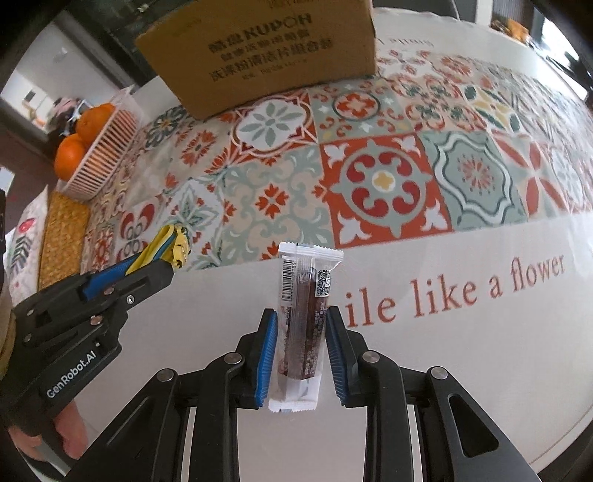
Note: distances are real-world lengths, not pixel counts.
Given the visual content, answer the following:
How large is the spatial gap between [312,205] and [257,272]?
0.221 feet

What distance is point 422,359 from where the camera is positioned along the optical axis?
130 millimetres

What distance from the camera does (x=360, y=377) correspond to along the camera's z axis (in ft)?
0.235

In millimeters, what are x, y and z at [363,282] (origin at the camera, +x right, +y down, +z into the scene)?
(44, 19, 154)

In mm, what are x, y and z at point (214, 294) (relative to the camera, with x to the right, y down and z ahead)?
(-71, 33, 179)

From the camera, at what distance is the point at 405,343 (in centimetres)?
13.6

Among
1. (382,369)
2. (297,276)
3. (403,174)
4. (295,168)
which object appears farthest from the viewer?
(295,168)

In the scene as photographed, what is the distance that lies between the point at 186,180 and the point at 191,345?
0.564 feet

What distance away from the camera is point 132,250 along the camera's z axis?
0.222 m

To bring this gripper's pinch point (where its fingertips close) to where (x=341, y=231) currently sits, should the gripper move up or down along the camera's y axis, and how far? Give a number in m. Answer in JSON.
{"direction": "up", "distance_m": 0.054}

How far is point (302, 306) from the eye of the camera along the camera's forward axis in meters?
0.112

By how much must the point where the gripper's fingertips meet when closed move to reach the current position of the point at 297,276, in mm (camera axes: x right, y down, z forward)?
(-2, -27, -19)

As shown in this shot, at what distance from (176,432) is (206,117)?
1.024ft

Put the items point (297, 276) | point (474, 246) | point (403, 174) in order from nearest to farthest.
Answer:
point (297, 276) → point (474, 246) → point (403, 174)

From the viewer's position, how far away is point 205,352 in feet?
0.553

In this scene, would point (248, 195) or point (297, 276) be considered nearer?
point (297, 276)

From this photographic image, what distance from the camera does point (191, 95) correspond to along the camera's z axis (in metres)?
0.197

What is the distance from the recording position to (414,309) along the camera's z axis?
140 millimetres

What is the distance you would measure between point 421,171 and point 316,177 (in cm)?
9.0

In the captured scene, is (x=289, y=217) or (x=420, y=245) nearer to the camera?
(x=420, y=245)

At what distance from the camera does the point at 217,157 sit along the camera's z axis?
218 mm

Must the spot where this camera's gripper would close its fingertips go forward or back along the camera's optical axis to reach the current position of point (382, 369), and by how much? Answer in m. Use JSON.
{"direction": "back", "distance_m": 0.060}

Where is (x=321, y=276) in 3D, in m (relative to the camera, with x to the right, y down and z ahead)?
(0.010, 0.010, 0.111)

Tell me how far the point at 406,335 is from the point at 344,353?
8.2cm

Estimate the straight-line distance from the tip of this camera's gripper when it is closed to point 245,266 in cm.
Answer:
7.1

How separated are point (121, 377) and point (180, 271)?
175 mm

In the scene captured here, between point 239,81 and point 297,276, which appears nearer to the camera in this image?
point 297,276
